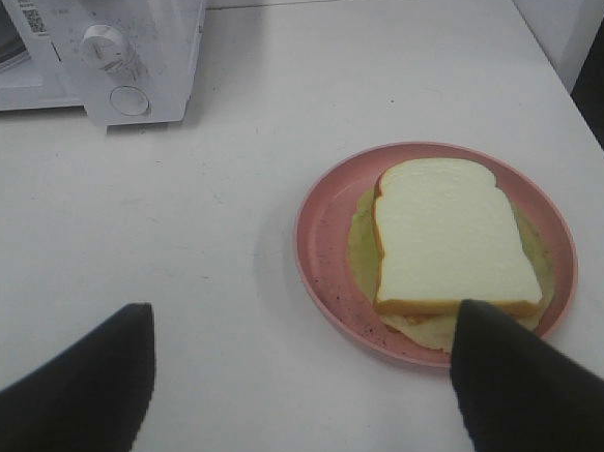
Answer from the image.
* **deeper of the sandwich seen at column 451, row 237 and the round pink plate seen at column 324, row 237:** the round pink plate
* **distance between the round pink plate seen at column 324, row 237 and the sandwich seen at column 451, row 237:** 11 centimeters
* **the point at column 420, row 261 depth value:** 36 centimeters
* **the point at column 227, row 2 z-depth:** 69 centimeters
